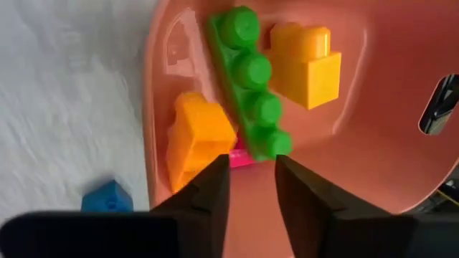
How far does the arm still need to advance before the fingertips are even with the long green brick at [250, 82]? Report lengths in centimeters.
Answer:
About 7.5 cm along the axis.
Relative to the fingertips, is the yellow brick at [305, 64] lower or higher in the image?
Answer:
In the image, the yellow brick at [305, 64] appears higher than the fingertips.
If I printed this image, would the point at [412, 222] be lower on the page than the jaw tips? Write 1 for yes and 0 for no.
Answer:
1.
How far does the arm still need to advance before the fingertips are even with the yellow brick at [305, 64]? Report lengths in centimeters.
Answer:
About 8.2 cm along the axis.
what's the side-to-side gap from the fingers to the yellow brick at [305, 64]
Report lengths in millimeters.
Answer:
Estimate: 45 mm to the right.
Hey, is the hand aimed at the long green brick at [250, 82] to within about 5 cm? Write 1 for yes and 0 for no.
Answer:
1
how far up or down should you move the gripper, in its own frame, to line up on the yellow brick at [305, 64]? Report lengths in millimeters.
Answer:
Move 41 mm up.
